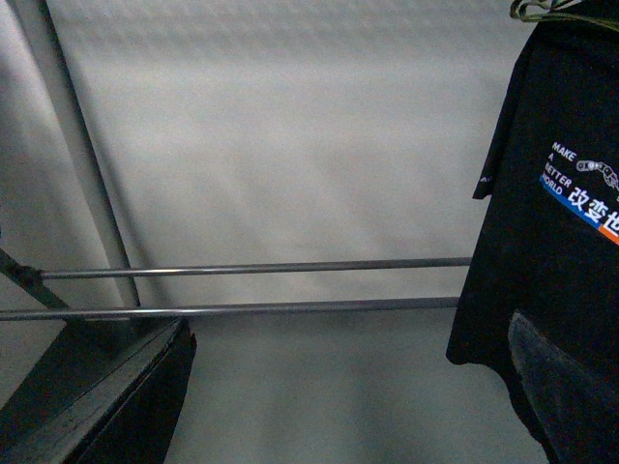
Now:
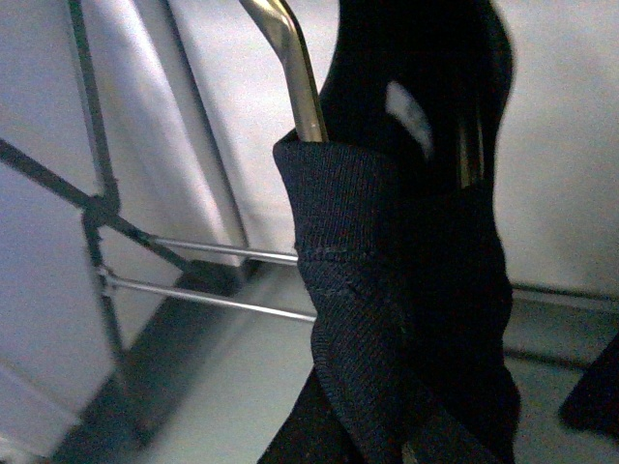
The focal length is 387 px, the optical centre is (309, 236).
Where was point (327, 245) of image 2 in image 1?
moved
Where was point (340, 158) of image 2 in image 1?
moved
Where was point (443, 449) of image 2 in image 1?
on the gripper
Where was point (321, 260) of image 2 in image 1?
moved
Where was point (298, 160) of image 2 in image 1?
moved
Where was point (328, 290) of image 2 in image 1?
moved
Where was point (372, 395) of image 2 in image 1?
on the gripper
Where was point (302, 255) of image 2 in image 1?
moved
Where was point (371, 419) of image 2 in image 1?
on the gripper
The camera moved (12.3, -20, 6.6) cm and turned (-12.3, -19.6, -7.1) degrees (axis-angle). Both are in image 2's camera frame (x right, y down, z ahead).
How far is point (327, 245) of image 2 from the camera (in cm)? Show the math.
Same point in image 1: it moved, so can't triangulate
Depth ≈ 7.1 cm
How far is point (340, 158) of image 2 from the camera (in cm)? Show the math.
Same point in image 1: it moved, so can't triangulate
Depth ≈ 7.4 cm
